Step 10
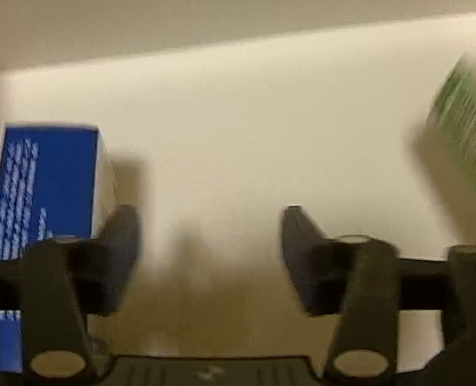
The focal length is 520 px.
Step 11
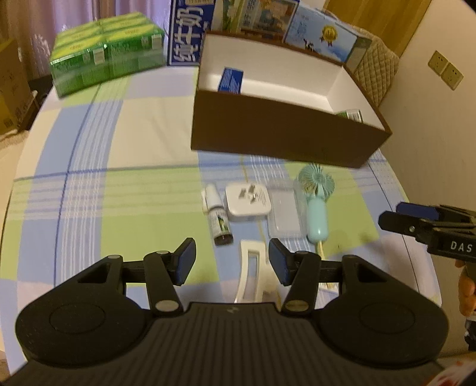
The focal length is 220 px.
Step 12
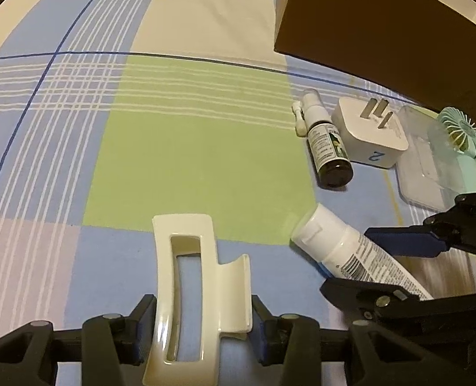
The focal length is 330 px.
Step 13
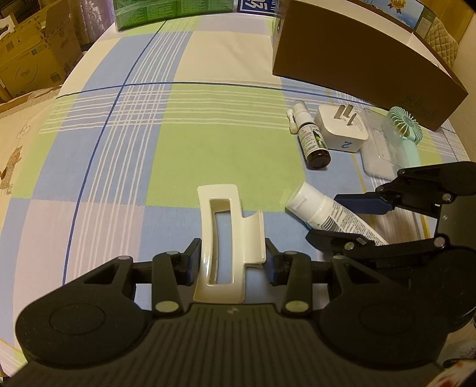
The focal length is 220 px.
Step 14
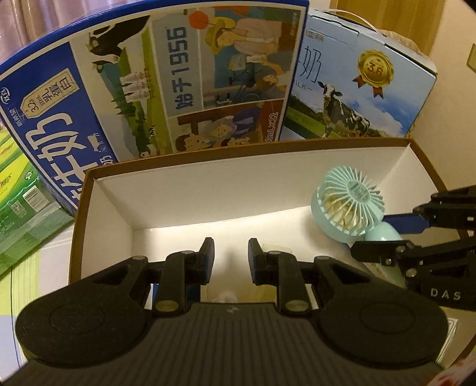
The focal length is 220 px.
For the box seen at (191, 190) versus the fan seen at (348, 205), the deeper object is the box.
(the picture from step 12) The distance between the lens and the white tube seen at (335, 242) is 17.5 cm.
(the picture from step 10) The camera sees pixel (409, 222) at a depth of 25.6 cm.
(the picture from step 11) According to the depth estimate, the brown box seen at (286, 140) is 33.4 cm from the camera.
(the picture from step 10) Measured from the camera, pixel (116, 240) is 12.1 cm away.
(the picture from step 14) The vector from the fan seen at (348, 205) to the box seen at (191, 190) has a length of 13.5 cm.
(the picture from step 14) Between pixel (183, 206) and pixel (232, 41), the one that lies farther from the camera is pixel (183, 206).
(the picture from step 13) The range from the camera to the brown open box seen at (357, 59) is 22.3 cm.
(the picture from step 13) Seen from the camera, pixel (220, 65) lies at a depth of 28.3 cm.
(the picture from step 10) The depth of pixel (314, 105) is 27.4 cm.
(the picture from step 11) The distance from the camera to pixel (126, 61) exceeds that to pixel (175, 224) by 10.3 cm.
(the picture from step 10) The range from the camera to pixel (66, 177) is 18.0 cm.
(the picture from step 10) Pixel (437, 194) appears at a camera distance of 26.3 cm.
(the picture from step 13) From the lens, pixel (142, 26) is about 34.1 cm away.
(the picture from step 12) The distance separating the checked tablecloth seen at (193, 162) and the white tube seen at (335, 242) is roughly 10.4 cm.
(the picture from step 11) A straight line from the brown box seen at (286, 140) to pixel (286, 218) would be 12.2 cm long.
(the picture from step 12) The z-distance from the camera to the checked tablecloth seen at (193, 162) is 21.8 cm.
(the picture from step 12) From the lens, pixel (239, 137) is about 23.8 cm away.
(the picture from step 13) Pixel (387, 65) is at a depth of 21.2 cm.
